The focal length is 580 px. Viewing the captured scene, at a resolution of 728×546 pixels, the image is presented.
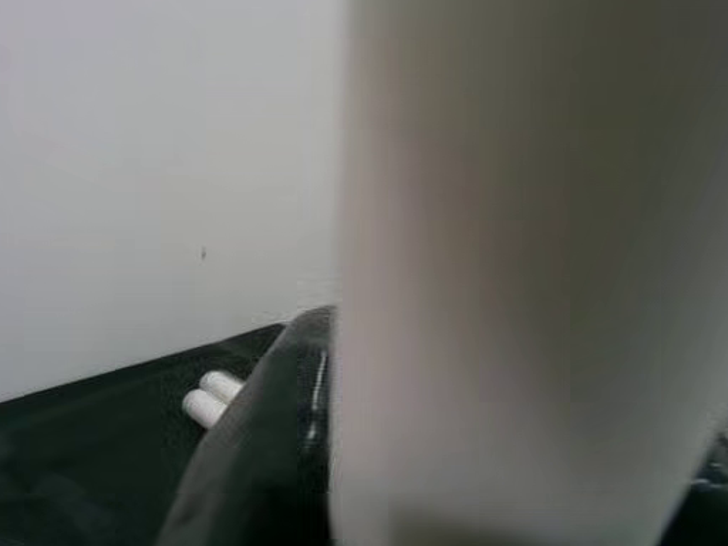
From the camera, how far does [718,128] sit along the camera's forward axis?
46 mm

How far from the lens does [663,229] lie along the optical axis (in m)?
0.050

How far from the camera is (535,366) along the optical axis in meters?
0.056

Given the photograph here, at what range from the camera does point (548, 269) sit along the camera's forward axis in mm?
52

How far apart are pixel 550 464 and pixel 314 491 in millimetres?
26

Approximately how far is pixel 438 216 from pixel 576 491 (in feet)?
0.112

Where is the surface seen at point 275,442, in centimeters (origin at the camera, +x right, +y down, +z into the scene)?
(-1.0, 1.9, 6.5)

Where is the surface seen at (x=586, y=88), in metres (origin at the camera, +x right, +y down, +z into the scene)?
(0.018, -0.015, 0.046)

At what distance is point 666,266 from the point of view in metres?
0.051

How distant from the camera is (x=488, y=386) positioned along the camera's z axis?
57 millimetres

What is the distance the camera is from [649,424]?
58 mm

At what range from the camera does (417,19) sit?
6.5cm

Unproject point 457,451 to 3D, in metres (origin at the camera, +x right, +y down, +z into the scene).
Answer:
(0.010, 0.019, 0.060)

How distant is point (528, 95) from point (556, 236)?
0.041ft

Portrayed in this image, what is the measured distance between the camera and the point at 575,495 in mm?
61

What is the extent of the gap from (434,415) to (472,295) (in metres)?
0.014

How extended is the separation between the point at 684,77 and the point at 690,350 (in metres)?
0.026
